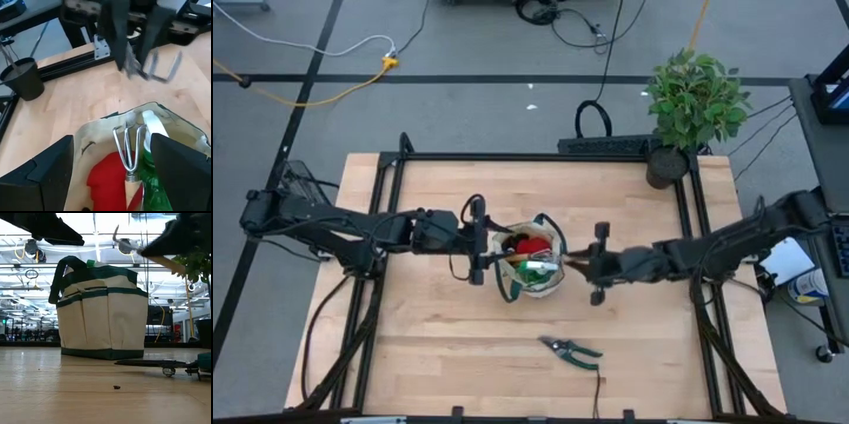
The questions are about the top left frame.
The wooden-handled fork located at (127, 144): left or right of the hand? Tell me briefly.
Right, I think.
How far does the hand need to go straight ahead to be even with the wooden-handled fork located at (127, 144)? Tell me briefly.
Around 10.9 centimeters forward.
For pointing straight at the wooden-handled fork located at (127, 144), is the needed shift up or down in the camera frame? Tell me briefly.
Nudge it down.
